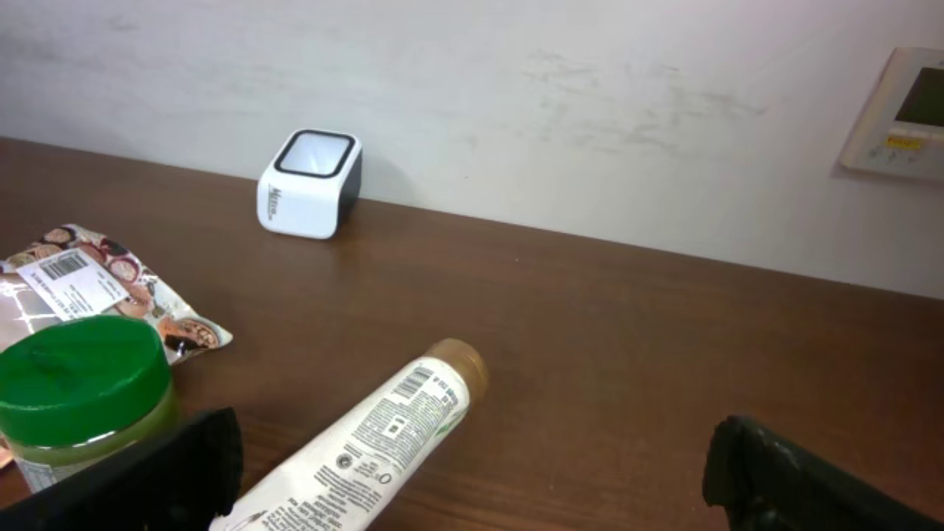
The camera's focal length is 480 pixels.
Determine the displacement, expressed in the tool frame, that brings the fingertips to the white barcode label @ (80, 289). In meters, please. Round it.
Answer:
You'd move 0.28 meters left, 0.09 meters down and 0.22 meters forward.
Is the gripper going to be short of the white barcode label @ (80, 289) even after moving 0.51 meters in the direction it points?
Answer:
No.
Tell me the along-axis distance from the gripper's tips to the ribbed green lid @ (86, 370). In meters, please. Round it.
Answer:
0.10 meters or so.
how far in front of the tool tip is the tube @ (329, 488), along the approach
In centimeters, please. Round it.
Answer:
Something like 9 centimeters.
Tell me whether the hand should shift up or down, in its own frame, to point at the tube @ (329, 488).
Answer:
For pointing at the tube @ (329, 488), the required vertical shift in the end effector's frame is down.
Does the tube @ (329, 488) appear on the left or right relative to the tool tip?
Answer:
Left, no doubt.
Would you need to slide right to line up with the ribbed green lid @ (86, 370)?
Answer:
No.
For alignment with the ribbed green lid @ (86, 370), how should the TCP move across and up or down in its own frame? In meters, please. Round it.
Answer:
The in-plane displacement from the gripper axis to the ribbed green lid @ (86, 370) amounts to 0.18 meters left and 0.06 meters down.
